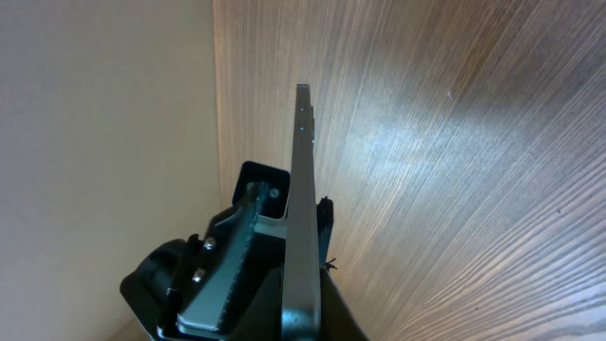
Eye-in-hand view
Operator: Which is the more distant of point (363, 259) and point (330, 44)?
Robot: point (363, 259)
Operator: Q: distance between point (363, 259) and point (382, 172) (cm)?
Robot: 19.5
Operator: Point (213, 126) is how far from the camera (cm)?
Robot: 63.3
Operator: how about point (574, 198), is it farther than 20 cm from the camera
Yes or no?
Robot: Yes
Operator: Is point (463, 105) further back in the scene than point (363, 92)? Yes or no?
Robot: No
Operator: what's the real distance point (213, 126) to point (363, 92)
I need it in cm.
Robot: 35.7
